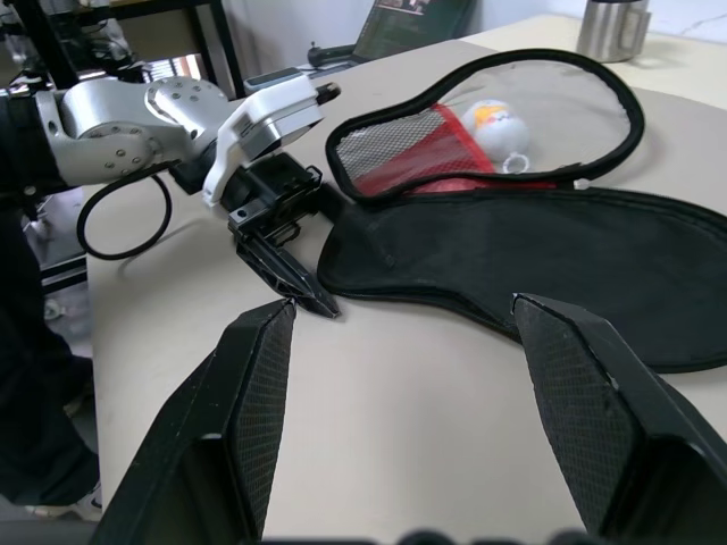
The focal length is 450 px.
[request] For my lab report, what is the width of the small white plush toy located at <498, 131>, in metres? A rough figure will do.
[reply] 0.04 metres.
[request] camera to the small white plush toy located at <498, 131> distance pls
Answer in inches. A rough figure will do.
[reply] 14 inches.
